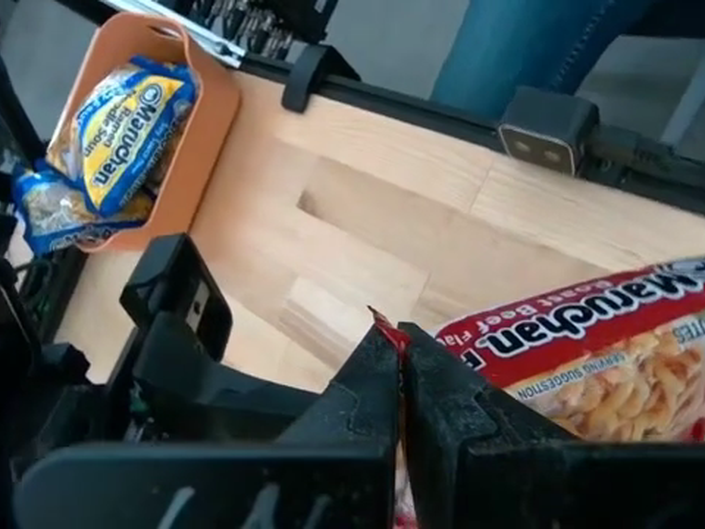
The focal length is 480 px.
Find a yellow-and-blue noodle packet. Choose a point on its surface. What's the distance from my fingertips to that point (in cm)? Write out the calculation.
Where the fingertips would meet: pixel (398, 352), depth ≈ 11.0 cm
Yellow-and-blue noodle packet: pixel (134, 110), depth ≈ 39.7 cm
Forward = object depth − fingertip depth = 39.7 − 11.0 = 28.7 cm
Right of the fingertips ≈ -19.5 cm
Down from the fingertips ≈ -15.2 cm
Total distance = √(forward² + right² + down²) = √(28.7² + (-19.5)² + (-15.2)²) = 37.9 cm
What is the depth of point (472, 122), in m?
0.326
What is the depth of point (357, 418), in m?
0.065
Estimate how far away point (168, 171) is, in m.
0.408
